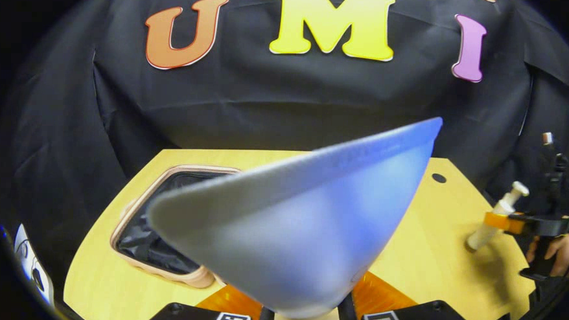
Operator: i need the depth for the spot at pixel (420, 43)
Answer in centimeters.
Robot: approx. 39.8 cm
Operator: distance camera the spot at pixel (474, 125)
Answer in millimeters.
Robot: approx. 474 mm
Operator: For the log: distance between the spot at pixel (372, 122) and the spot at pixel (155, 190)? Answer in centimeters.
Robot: approx. 60.2 cm
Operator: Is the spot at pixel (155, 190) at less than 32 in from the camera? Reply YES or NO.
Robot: YES
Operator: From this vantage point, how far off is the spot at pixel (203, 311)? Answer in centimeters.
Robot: approx. 6.1 cm
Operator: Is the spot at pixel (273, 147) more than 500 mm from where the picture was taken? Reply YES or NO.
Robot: YES
